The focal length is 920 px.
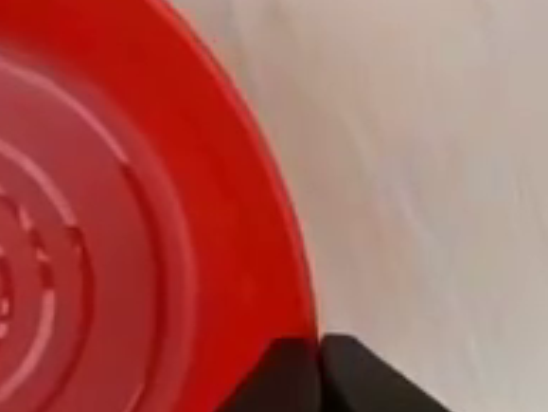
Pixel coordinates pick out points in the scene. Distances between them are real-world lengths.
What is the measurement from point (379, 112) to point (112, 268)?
59 millimetres

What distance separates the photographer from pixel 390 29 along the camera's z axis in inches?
6.60

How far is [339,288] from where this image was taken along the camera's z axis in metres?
0.173

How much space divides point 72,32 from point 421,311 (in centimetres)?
8.7

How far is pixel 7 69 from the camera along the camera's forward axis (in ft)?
0.434

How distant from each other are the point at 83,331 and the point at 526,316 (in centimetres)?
8.8

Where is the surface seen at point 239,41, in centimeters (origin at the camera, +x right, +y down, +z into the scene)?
(-0.6, -2.9, 16.3)

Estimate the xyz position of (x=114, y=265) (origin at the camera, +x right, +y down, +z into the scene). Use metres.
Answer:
(-0.025, 0.009, 0.140)

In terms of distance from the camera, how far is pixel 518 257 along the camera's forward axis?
179mm

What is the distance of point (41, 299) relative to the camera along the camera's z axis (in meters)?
0.139

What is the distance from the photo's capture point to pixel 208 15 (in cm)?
16.2

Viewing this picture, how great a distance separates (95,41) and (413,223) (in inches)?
2.88

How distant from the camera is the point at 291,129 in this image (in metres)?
0.167

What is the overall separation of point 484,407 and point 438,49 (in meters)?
0.070

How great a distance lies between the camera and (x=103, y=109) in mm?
135

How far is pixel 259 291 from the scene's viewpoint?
0.130 meters

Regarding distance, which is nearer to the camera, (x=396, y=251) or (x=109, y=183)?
(x=109, y=183)

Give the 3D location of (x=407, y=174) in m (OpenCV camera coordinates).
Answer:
(0.024, -0.006, 0.172)

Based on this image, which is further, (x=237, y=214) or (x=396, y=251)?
(x=396, y=251)

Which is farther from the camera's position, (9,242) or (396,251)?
(396,251)
